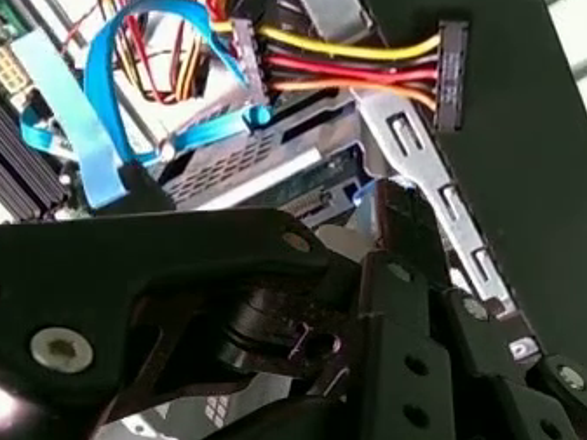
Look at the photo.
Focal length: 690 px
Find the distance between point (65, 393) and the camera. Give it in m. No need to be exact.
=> Depth: 0.07 meters.
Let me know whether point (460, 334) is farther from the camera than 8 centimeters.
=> yep
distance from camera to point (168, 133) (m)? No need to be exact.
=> 0.35 meters, roughly.
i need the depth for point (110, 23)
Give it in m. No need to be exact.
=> 0.17 meters, roughly.
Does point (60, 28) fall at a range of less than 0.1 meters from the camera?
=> nope
